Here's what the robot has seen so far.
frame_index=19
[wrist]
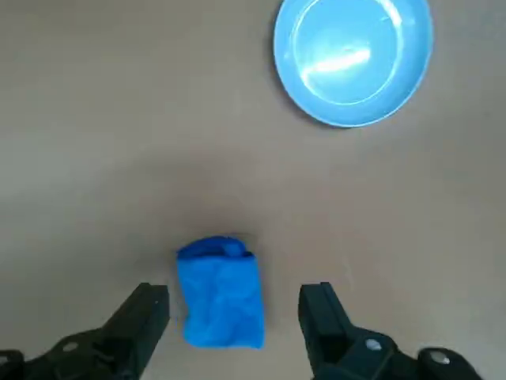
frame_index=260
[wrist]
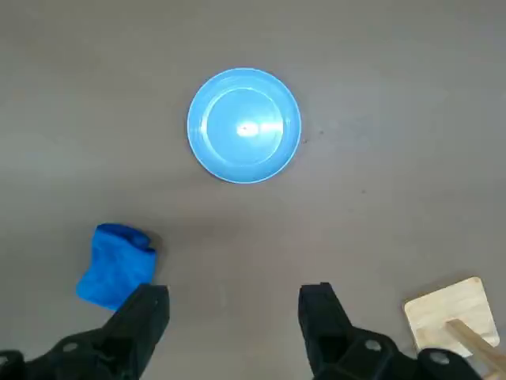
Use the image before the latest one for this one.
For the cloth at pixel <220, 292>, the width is 4 in.
